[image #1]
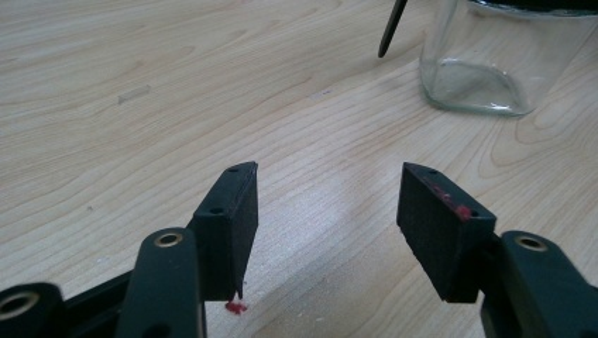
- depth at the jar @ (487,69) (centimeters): 18.1
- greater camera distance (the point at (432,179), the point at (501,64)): point at (501,64)
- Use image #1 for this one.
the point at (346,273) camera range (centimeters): 12.8
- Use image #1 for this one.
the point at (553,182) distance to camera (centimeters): 16.3
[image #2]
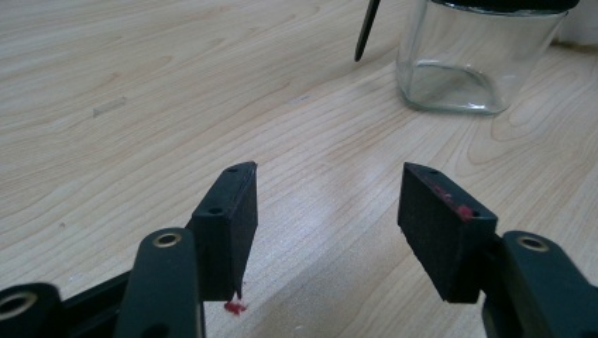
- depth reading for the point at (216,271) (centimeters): 7.4
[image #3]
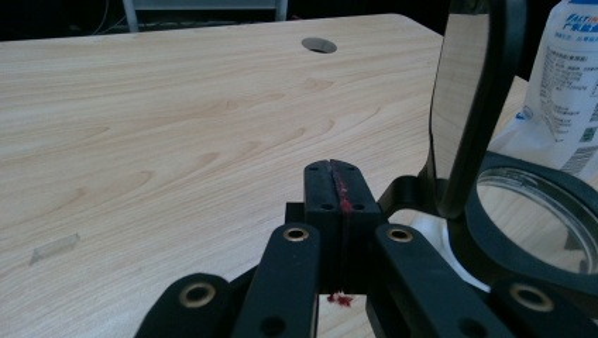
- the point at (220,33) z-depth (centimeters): 39.8
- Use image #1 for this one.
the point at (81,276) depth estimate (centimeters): 12.4
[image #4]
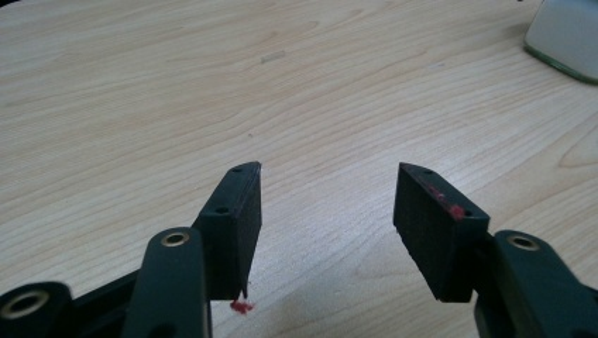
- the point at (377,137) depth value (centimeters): 18.4
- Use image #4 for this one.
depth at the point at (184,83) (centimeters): 23.2
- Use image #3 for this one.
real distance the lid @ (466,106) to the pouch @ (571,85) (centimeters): 21.5
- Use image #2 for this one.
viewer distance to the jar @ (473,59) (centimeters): 17.8
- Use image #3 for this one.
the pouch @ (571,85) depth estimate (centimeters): 22.3
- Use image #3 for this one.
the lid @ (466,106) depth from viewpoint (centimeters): 8.2
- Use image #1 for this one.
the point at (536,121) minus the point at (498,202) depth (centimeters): 4.2
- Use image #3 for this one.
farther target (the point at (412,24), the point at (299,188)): point at (412,24)
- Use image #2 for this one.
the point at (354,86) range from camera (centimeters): 22.4
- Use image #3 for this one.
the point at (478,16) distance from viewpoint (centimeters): 9.5
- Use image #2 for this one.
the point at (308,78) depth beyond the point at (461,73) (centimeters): 4.7
